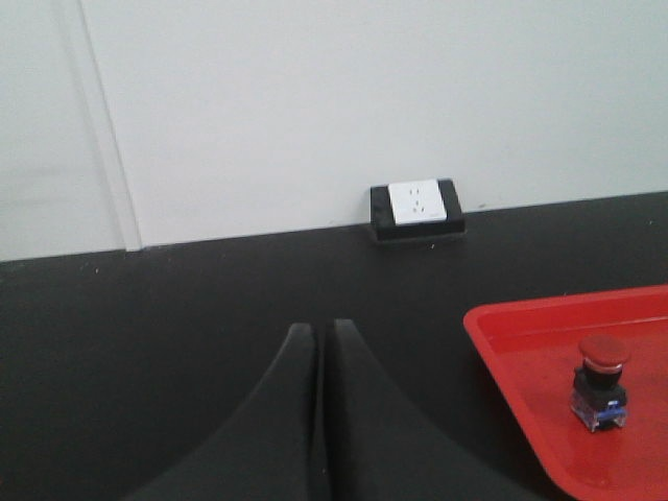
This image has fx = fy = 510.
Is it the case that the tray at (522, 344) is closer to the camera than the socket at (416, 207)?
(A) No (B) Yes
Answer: (B) Yes
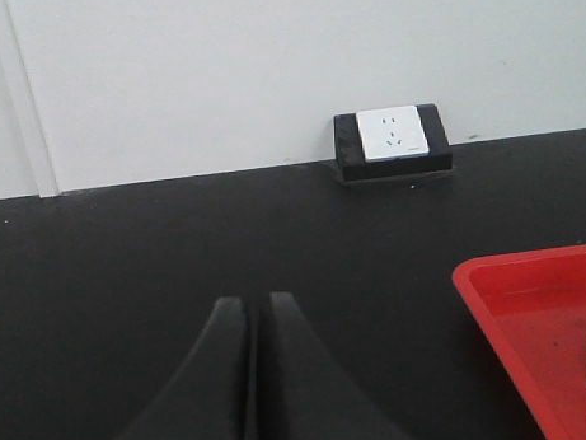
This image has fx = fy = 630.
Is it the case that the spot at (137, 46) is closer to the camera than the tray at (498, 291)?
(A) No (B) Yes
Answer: (A) No
